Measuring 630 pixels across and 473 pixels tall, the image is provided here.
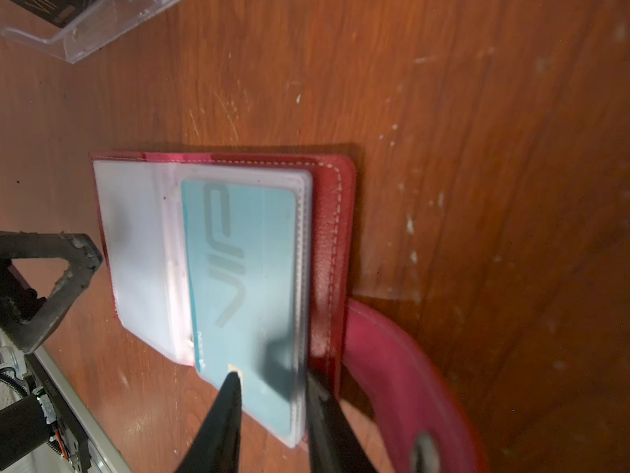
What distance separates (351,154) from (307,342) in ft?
0.18

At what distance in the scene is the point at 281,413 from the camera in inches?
3.78

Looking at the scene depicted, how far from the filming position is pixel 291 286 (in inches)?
3.27

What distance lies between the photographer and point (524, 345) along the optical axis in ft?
0.23

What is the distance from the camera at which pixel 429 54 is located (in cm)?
6.7

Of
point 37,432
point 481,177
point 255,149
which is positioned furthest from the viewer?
point 37,432

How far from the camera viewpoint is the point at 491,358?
75 mm

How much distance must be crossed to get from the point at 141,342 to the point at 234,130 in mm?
154

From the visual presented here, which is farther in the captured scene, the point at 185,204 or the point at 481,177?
the point at 185,204

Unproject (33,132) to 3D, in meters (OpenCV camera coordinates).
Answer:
(-0.236, -0.082, 0.193)

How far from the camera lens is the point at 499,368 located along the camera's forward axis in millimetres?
74

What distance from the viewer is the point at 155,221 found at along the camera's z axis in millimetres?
113

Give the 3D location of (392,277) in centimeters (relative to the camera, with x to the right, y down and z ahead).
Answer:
(2.1, 1.1, 8.2)

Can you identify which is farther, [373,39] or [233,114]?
[233,114]

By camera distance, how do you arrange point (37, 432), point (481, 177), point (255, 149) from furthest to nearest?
point (37, 432), point (255, 149), point (481, 177)

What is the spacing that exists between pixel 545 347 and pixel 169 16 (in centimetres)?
15.4

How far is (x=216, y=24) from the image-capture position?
0.09 meters

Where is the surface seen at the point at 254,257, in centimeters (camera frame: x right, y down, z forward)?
(-2.1, 0.6, 8.8)

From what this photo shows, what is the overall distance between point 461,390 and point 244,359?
68mm

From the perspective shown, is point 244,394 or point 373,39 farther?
point 244,394

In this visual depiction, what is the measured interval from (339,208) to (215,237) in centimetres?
4.6

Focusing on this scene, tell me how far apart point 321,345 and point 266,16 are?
9.8 centimetres

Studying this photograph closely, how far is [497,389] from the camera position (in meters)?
0.08
